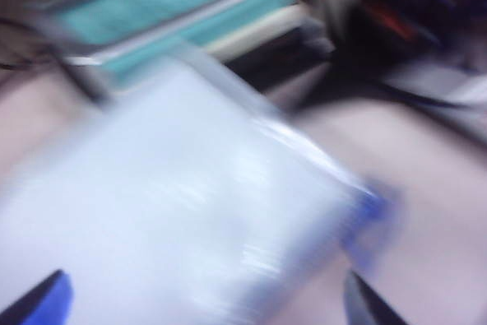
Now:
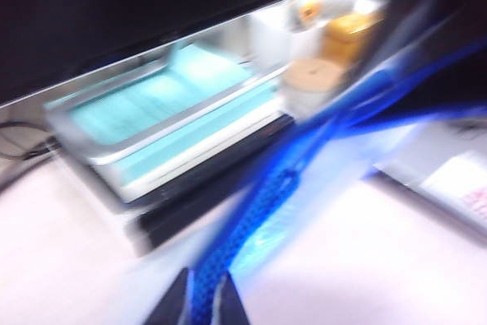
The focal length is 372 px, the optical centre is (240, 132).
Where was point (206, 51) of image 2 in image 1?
out of view
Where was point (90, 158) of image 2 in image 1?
[80, 57]
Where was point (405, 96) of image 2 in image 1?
moved
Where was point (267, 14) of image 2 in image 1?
out of view
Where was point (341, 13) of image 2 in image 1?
out of view
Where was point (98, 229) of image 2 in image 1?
[96, 138]
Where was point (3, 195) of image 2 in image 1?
[0, 102]
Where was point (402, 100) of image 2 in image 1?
moved
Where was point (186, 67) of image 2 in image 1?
out of view
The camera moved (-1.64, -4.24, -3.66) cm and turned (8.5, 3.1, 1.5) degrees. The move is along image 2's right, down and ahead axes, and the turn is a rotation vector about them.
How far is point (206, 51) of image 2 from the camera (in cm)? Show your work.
Match in image 1: out of view, so can't triangulate
Depth by eye ≈ 60.8 cm
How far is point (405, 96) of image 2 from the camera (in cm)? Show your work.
Match in image 1: it moved, so can't triangulate
Depth by eye ≈ 13.7 cm
